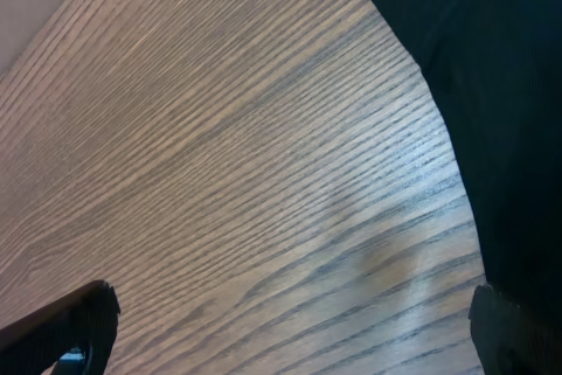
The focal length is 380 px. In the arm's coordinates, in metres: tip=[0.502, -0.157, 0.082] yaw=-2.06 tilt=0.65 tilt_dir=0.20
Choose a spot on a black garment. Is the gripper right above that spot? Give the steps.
Black garment: pixel (534, 30)
Spot straight below the gripper: (377, 248)
Gap right in the image ≈ 0.064 m
Gap up in the image ≈ 0.091 m
Image right, in the arm's axes = (cos(yaw), sin(yaw)) = (cos(-2.06), sin(-2.06)) = (-0.470, -0.883)
Image up, in the arm's axes = (-sin(yaw), cos(yaw)) = (0.883, -0.470)
Move = gap right · image right + gap up · image up = 0.064 · (-0.470, -0.883) + 0.091 · (0.883, -0.470) = (0.050, -0.099) m
Target = tip + move = (0.502, -0.157) + (0.050, -0.099) = (0.552, -0.256) m
Distance to move = √(0.050² + (-0.099)²) = 0.111 m
Lined up (within 0.02 m)? 0.111 ≥ 0.02, so no
